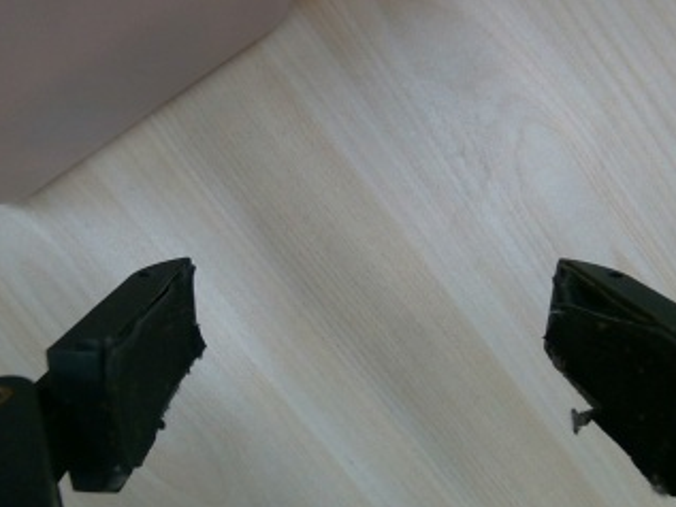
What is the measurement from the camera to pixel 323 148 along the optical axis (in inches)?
7.26

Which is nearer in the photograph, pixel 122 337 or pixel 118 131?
pixel 122 337

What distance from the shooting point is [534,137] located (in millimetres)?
193

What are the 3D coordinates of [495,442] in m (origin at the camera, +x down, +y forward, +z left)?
(0.082, 0.201, -0.068)

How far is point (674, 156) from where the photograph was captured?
0.200 m

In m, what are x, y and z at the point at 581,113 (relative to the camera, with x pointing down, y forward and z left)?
(-0.058, 0.194, -0.101)

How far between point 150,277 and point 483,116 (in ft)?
0.501

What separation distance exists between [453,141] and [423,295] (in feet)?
0.210

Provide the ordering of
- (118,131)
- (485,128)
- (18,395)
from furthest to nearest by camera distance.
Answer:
1. (485,128)
2. (118,131)
3. (18,395)

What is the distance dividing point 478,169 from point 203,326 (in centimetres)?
12.9

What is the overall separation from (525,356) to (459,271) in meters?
0.048

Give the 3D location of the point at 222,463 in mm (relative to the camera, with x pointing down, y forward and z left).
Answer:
(86, 189, 47)

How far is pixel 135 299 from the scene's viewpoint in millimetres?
78

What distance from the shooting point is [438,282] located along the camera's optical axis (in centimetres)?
19.3

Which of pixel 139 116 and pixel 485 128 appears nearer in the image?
pixel 139 116

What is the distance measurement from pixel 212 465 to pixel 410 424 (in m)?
0.084

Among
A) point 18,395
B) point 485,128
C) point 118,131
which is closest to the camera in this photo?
point 18,395

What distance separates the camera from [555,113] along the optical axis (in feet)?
0.633

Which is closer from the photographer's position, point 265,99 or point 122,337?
point 122,337

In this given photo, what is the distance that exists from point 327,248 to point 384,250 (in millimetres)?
24

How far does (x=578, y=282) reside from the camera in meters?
0.084

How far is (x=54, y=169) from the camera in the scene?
0.162m

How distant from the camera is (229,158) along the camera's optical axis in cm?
18.1
